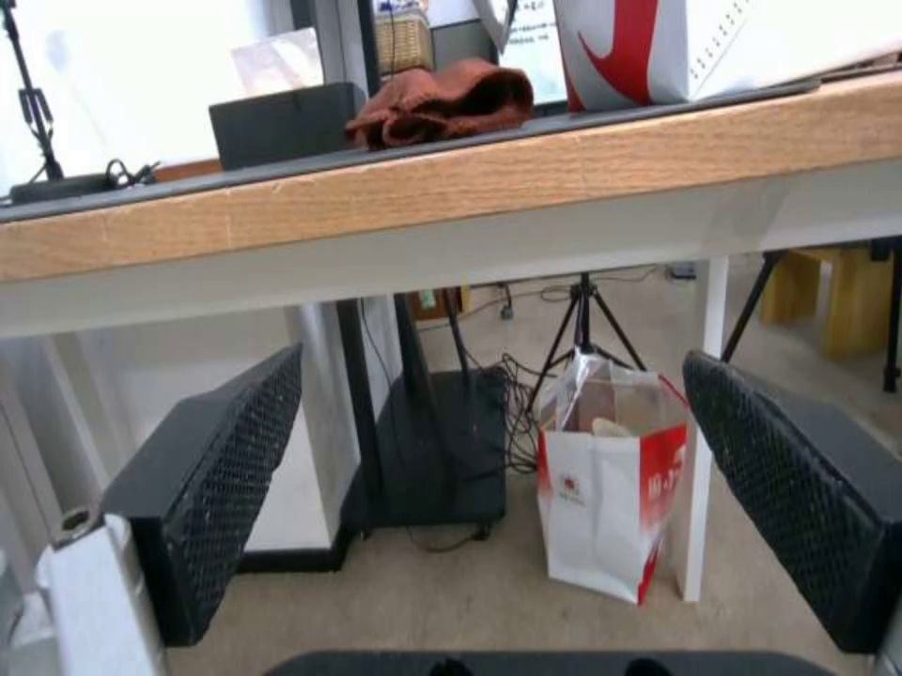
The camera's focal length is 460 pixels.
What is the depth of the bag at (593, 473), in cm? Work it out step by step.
Actual size ≈ 27.3 cm
Opposite edges: (538, 457), (673, 496)
Apparent size = √((673 - 538)² + (496 - 457)²) = 141 px
Distance = focal length × actual size / apparent size = 460 × 27.3 / 141 = 89.1 cm
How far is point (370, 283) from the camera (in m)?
0.242
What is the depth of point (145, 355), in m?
0.988
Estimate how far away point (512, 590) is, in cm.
100.2
